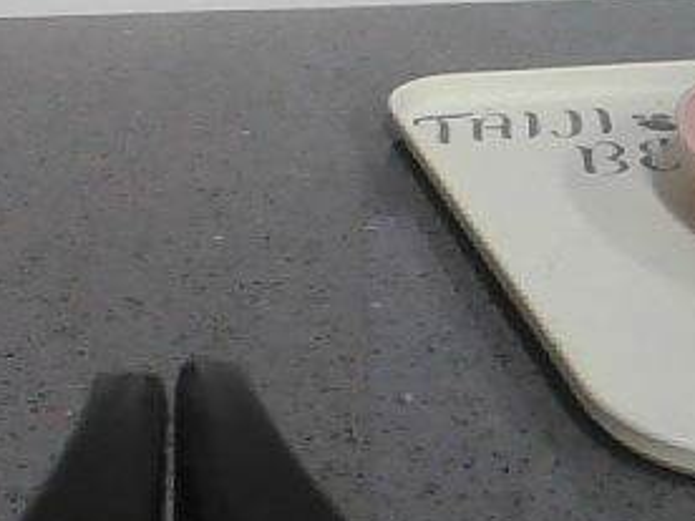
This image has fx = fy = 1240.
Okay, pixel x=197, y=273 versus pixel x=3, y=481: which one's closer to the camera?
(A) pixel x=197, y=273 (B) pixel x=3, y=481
B
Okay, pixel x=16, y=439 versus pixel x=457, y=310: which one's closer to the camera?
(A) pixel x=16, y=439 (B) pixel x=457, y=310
A
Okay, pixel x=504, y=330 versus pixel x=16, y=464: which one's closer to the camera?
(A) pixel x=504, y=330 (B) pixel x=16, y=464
B
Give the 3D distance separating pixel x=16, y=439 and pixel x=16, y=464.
10 millimeters
